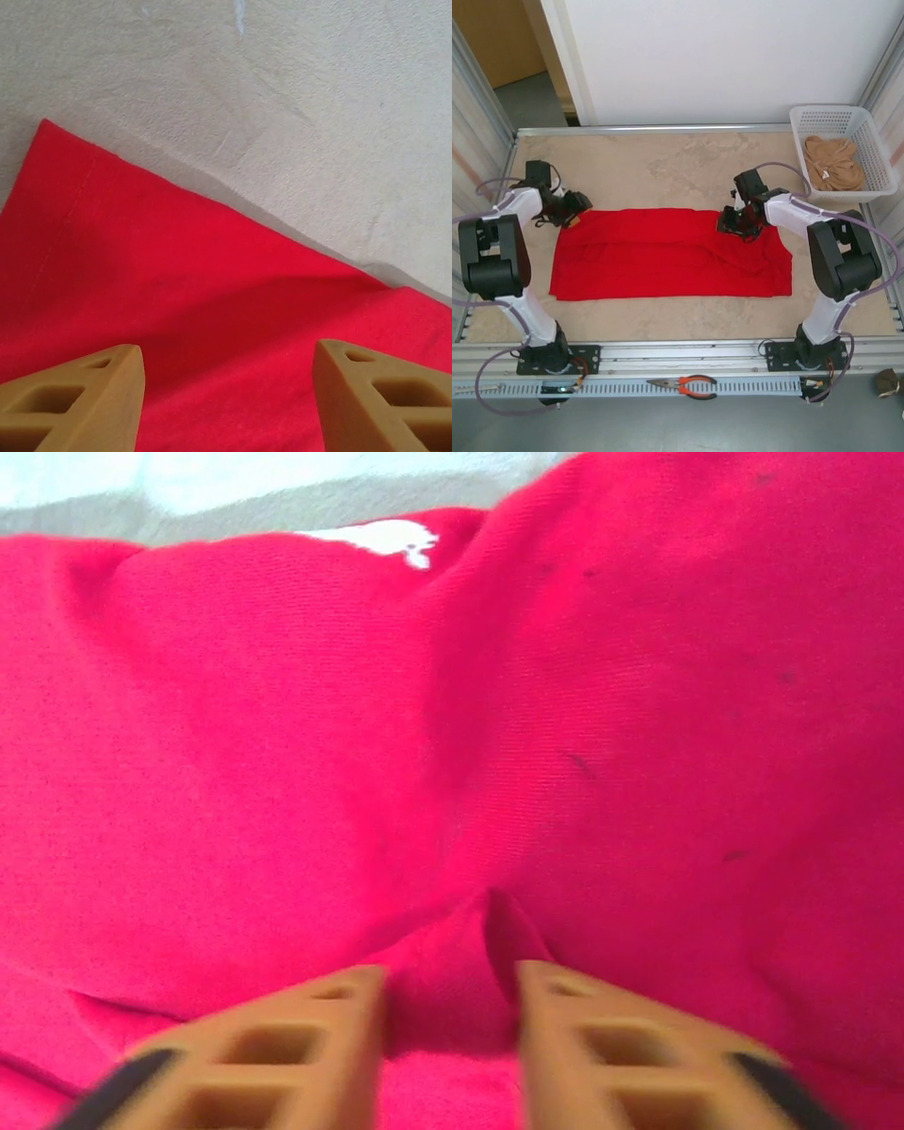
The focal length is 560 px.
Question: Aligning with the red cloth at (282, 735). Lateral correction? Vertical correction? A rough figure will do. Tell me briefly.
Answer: Translate 35 millimetres left and 31 millimetres up.

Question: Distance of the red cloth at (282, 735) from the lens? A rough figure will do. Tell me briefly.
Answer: Somewhere near 112 millimetres.

